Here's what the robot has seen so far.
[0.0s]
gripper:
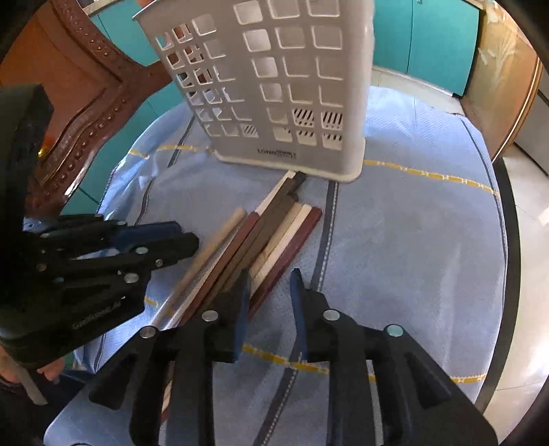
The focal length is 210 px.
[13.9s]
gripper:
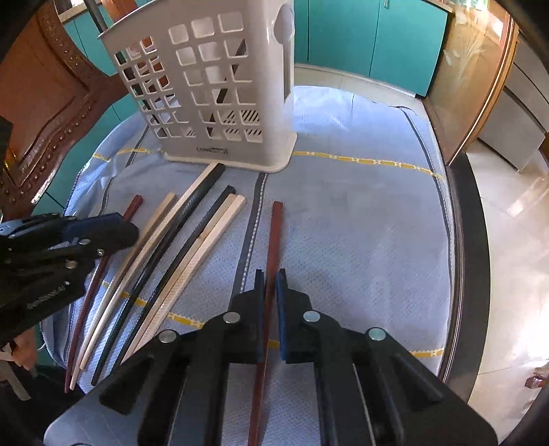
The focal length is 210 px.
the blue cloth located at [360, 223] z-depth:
145 millimetres
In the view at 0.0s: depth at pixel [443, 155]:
148 millimetres
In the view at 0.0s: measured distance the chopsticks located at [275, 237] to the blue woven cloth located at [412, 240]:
99 millimetres
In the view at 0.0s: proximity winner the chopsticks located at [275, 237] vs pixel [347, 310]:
Pixel [347, 310]
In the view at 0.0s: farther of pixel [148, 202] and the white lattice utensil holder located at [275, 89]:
Pixel [148, 202]
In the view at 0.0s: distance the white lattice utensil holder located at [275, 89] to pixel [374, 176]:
102 millimetres
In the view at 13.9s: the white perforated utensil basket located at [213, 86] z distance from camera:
109 millimetres
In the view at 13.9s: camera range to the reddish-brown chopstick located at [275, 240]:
140 millimetres
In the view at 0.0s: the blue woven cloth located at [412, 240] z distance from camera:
127 millimetres
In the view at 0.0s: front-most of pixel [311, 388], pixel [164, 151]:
Pixel [311, 388]
